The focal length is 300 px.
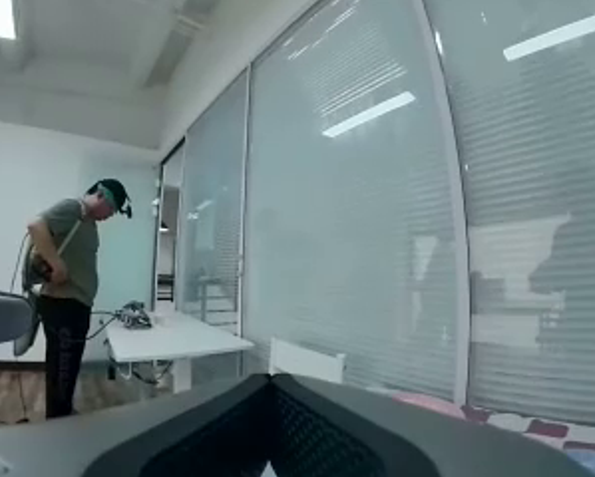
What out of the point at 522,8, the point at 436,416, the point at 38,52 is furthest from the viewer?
the point at 38,52

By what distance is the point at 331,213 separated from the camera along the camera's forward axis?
1.031m

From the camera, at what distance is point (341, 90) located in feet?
3.363

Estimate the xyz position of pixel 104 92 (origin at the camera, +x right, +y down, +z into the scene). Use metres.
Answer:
(-1.975, -1.509, 2.568)

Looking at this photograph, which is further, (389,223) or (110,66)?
(110,66)

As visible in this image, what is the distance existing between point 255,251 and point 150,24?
2402 millimetres

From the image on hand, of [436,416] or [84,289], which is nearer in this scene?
[436,416]

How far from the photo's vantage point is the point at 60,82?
2288mm

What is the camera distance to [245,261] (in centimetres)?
141.9

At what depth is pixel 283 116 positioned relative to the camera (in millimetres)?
1286

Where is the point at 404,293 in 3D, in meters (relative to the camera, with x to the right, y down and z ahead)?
(0.297, 0.151, 0.802)

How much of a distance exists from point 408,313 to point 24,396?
2.608 m

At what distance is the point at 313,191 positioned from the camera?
1105mm

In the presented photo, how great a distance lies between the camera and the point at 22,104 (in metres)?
2.056

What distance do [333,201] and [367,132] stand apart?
25.8cm

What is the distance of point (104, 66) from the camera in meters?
2.562

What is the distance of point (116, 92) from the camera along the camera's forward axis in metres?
2.647

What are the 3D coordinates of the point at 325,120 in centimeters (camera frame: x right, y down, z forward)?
(10.6, -44.3, 107.8)

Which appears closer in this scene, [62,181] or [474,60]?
[474,60]

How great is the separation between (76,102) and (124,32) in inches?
32.71

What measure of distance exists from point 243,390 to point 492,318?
0.722 meters

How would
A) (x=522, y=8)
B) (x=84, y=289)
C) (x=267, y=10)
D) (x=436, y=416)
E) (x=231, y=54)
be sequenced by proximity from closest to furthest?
(x=436, y=416) < (x=522, y=8) < (x=84, y=289) < (x=267, y=10) < (x=231, y=54)

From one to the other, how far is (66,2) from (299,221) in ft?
9.091
